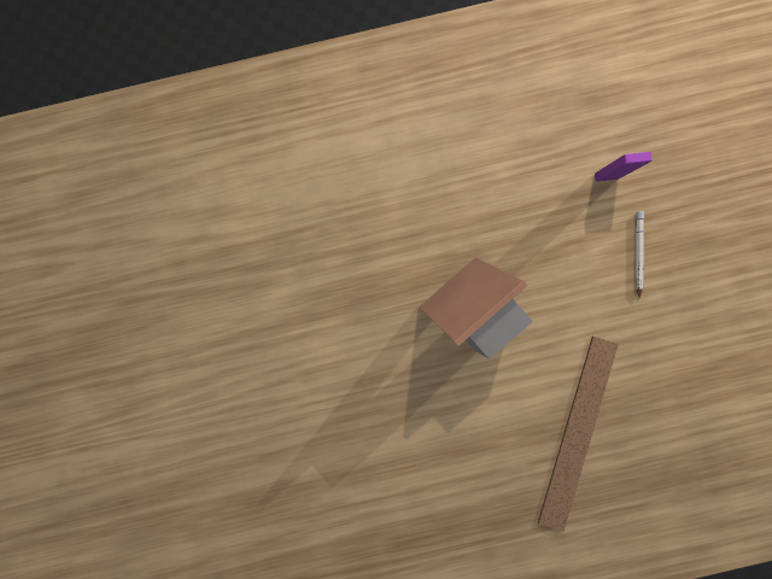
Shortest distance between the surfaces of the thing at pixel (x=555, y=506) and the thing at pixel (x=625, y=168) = 15.6cm
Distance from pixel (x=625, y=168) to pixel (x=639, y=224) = 6.9cm
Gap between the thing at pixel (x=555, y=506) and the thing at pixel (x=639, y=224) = 4.9cm
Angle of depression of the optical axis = 88°
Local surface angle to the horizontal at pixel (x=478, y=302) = 67°
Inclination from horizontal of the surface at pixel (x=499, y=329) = 0°
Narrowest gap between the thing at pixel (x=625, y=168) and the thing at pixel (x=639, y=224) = 3.7cm
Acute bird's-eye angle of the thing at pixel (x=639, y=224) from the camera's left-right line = 89°
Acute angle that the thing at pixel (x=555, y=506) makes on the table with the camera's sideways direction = 73°
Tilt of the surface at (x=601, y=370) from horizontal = 0°
